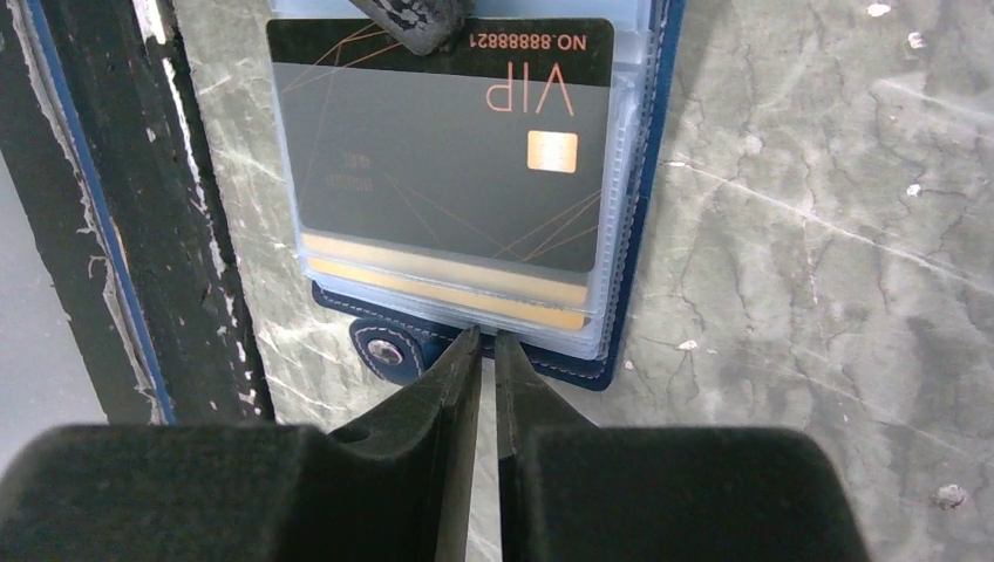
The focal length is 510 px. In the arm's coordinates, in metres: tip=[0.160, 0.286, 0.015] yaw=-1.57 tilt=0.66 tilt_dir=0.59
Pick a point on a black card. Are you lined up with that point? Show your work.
Black card: at (447, 141)
Where the gripper would land if lowered straight down: (496, 333)
Gap right in the picture ≈ -0.002 m
Gap up in the picture ≈ 0.058 m
Picture right, in the arm's axes = (cos(yaw), sin(yaw)) = (cos(-1.57), sin(-1.57)) = (0.001, -1.000)
Picture up, in the arm's axes = (-sin(yaw), cos(yaw)) = (1.000, 0.001)
Move = gap right · picture right + gap up · picture up = -0.002 · (0.001, -1.000) + 0.058 · (1.000, 0.001) = (0.058, 0.002) m
New position = tip + move = (0.160, 0.286) + (0.058, 0.002) = (0.218, 0.288) m
Length of the move = √(0.058² + 0.002²) = 0.058 m
Lined up (within 0.02 m)? 0.058 ≥ 0.02, so no
